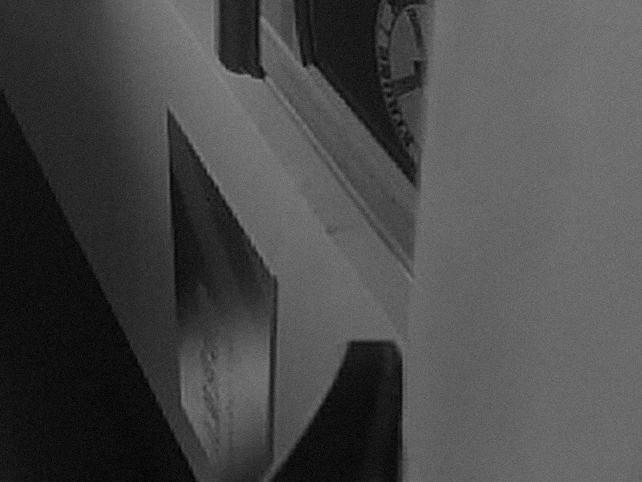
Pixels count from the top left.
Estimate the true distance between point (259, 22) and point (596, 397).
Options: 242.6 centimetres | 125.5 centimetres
125.5 centimetres
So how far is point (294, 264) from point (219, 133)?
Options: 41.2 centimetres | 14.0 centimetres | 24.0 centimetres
24.0 centimetres
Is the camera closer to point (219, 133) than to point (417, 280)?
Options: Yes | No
No
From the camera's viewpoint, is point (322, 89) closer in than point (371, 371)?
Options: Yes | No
No
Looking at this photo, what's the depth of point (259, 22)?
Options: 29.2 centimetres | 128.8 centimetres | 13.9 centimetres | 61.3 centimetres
128.8 centimetres
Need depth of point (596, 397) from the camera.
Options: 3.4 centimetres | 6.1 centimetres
6.1 centimetres
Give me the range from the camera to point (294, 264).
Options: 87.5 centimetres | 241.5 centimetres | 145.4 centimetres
145.4 centimetres
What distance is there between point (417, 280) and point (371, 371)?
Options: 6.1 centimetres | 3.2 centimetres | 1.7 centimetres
3.2 centimetres
